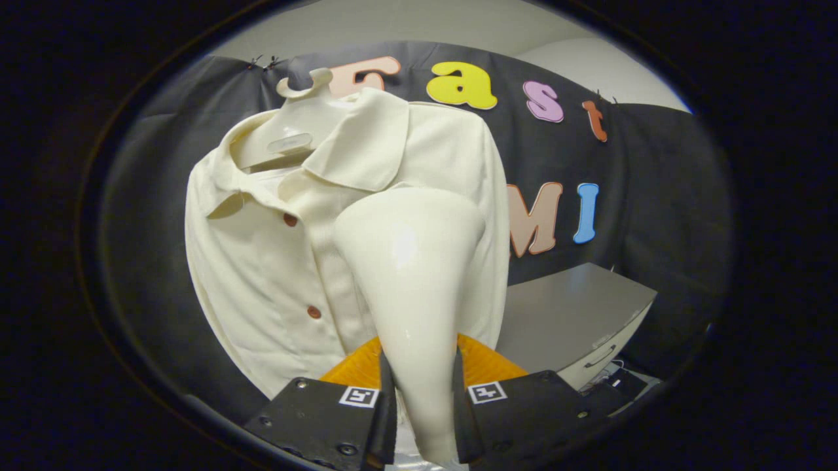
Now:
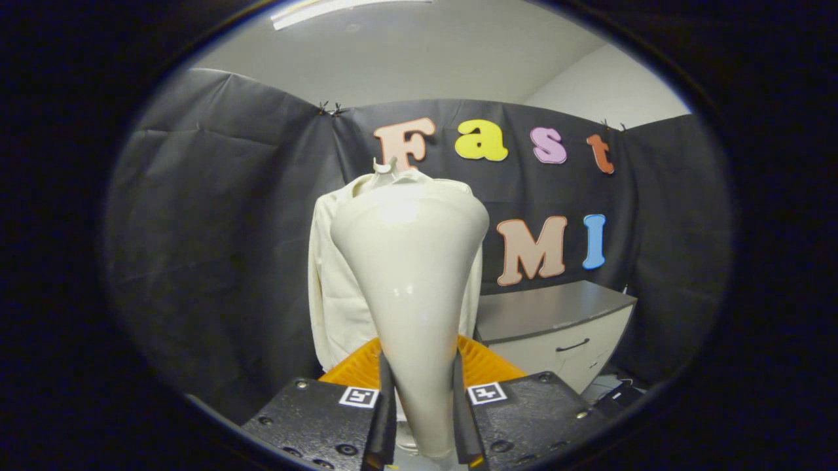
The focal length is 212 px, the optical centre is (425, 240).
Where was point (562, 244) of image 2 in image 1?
[555, 215]
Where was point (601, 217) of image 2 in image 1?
[594, 187]
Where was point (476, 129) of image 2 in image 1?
[457, 72]
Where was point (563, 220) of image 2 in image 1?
[559, 187]
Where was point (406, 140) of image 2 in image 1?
[357, 81]
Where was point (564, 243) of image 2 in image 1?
[558, 214]
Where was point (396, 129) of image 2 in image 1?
[344, 69]
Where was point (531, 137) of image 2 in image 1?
[524, 89]
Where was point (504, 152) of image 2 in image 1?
[492, 100]
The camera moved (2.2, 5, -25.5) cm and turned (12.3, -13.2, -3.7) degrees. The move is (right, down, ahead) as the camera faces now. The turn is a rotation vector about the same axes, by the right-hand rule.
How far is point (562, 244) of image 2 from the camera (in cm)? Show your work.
In image 1: (555, 215)
Lens distortion: too large to triangulate
Estimated depth ≈ 80.4 cm
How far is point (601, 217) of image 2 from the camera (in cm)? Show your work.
In image 1: (594, 187)
Lens distortion: too large to triangulate
Estimated depth ≈ 77.2 cm
